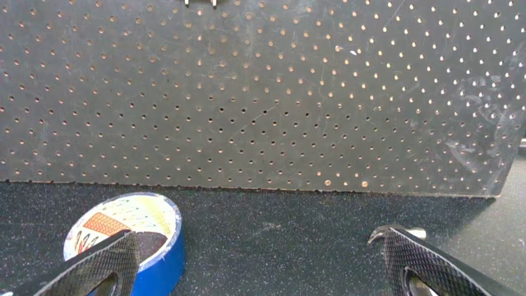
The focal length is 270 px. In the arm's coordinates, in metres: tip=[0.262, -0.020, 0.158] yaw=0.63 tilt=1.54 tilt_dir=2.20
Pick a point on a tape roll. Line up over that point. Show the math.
Tape roll: pixel (166, 265)
Going straight down, the gripper lands: below the image
Offset right in the image ≈ -0.068 m
Offset up in the image ≈ 0.067 m
Image right, in the arm's axes = (cos(yaw), sin(yaw)) = (cos(0.63), sin(0.63)) = (0.808, 0.589)
Image up, in the arm's axes = (-sin(yaw), cos(yaw)) = (-0.589, 0.808)
Move = offset right · image right + offset up · image up = -0.068 · (0.808, 0.589) + 0.067 · (-0.589, 0.808) = (-0.094, 0.014) m
Target = tip + move = (0.262, -0.020) + (-0.094, 0.014) = (0.168, -0.006) m
Distance to move = √((-0.094)² + 0.014²) = 0.095 m
Lined up before the move (within 0.02 m)? 0.095 ≥ 0.02, so no
